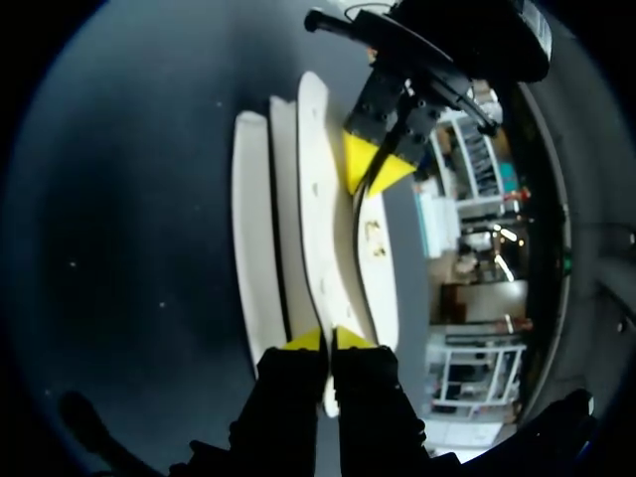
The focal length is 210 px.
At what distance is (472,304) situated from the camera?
142.70 inches

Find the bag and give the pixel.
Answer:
(315, 198)

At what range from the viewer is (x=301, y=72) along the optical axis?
0.187 m

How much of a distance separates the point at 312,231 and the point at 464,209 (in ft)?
9.255

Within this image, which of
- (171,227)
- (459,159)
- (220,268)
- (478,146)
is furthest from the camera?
(459,159)

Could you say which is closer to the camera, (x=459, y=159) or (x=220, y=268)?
(x=220, y=268)

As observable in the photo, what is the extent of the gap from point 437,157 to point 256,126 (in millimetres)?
2788

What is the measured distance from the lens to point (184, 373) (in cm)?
8.1

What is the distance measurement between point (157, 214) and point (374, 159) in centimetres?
13.7

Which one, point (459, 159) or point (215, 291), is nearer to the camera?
point (215, 291)

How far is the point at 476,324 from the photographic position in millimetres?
2432

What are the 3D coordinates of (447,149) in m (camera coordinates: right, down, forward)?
(1.525, -1.244, 2.175)

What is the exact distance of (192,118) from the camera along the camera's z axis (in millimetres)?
96

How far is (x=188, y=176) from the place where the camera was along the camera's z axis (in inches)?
3.84

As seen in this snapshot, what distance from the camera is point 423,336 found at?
457 mm

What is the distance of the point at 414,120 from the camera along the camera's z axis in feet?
0.353

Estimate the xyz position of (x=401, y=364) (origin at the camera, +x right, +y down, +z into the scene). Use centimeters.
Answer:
(13.6, 21.6, 32.9)

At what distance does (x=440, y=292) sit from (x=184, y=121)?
4.816 meters
